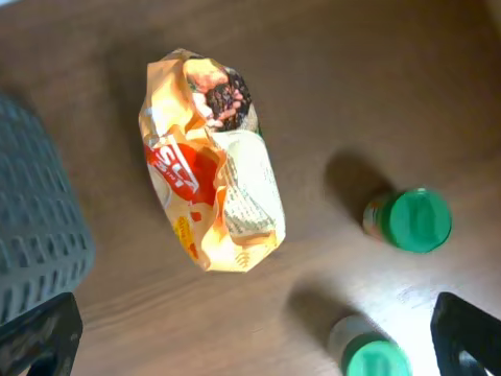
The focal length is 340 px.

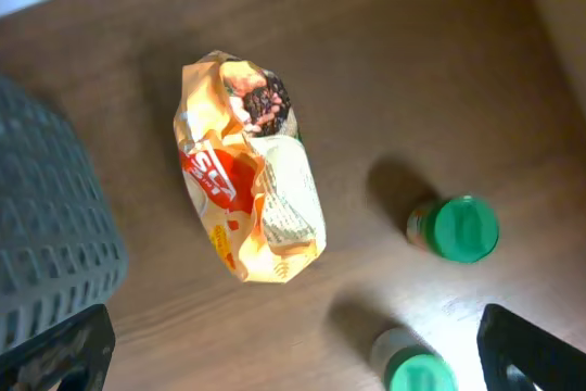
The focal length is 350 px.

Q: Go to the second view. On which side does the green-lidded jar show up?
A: right
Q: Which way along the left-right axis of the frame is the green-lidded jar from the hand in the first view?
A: right
